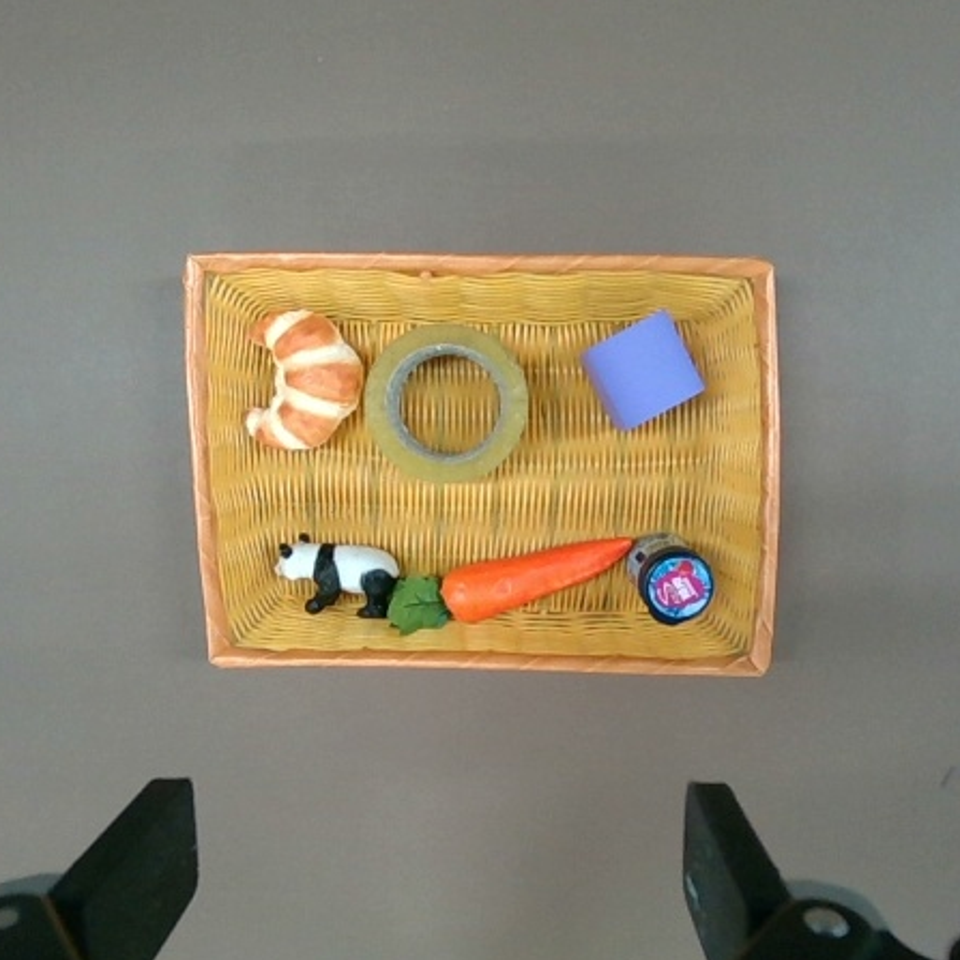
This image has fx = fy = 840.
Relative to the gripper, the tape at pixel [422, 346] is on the left.
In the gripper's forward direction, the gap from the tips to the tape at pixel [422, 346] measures 42.2 cm.
